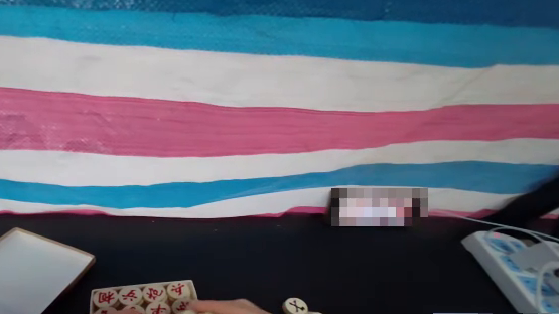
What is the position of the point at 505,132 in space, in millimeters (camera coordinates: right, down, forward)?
(263, -31, 508)

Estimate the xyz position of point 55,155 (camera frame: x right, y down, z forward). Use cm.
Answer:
(-21.3, -0.6, 26.6)

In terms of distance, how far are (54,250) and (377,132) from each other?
1.356ft

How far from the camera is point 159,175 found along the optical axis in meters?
0.318

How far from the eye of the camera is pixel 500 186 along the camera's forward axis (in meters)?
0.629

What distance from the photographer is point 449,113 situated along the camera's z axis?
16.12 inches

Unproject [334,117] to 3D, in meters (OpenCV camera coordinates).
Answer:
(0.047, -0.046, 0.340)

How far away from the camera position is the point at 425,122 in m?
0.413

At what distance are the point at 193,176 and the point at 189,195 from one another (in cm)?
5.5

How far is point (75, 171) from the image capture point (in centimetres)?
27.9

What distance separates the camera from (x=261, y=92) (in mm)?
286

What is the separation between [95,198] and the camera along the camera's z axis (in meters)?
0.329

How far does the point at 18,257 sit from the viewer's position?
29.0 cm

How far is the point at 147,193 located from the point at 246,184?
0.439 feet

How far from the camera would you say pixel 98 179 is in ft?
0.967

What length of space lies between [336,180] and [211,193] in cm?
19.8

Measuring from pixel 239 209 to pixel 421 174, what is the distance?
0.895 feet

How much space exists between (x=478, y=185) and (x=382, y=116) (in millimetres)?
341
